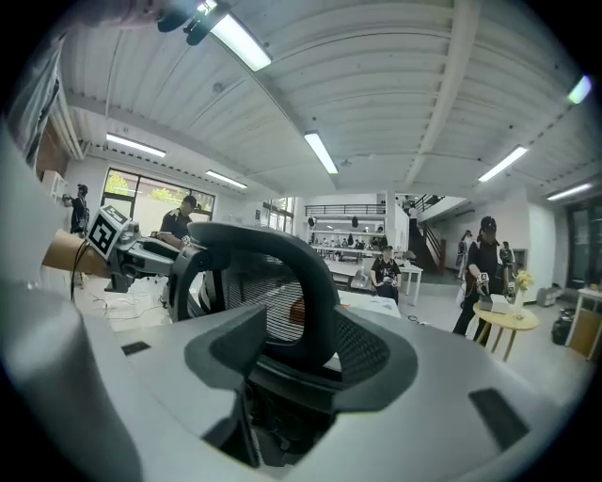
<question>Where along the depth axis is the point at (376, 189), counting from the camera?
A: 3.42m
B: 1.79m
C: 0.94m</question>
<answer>A</answer>
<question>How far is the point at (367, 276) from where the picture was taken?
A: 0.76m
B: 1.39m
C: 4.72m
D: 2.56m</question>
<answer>D</answer>
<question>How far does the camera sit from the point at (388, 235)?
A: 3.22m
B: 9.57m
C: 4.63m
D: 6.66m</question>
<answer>A</answer>
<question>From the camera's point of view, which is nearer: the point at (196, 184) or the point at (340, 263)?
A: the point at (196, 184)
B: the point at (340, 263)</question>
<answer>B</answer>
